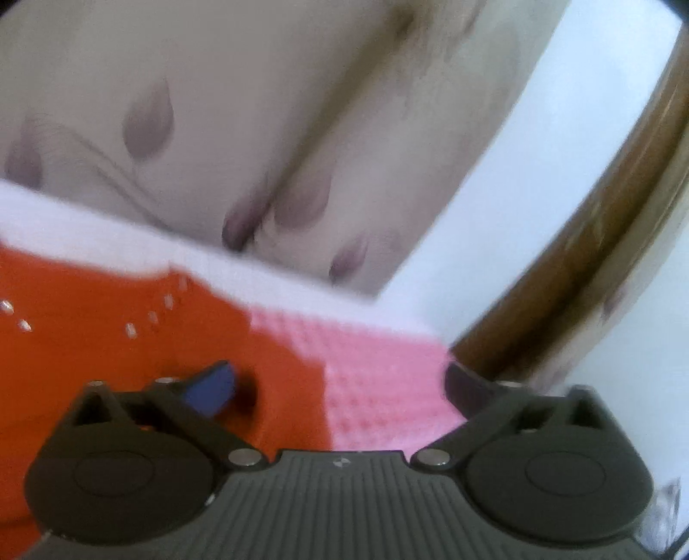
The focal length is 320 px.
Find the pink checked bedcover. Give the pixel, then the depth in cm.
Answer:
(379, 379), 33.6 cm

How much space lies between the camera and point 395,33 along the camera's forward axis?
0.813 ft

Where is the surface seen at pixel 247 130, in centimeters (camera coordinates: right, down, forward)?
(-8.8, -15.2, 28.0)

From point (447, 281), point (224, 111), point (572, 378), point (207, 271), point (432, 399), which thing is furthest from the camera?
point (572, 378)

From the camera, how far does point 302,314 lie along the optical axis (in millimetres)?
349

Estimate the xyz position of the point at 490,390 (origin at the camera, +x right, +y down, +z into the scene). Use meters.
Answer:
(0.053, 0.036, 0.099)

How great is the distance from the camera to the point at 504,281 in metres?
0.652

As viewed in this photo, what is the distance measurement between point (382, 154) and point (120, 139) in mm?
266

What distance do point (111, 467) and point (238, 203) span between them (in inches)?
12.50

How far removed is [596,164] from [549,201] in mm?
185

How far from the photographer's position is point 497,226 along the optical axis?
0.518m

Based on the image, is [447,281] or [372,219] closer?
[372,219]

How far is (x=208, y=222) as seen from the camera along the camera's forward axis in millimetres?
333

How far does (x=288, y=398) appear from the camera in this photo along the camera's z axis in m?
0.226

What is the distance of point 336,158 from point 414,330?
29.3 cm

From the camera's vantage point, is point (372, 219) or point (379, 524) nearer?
point (379, 524)

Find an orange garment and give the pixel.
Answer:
[108, 345]

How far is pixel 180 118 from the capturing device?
0.808 ft

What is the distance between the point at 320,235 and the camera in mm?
365
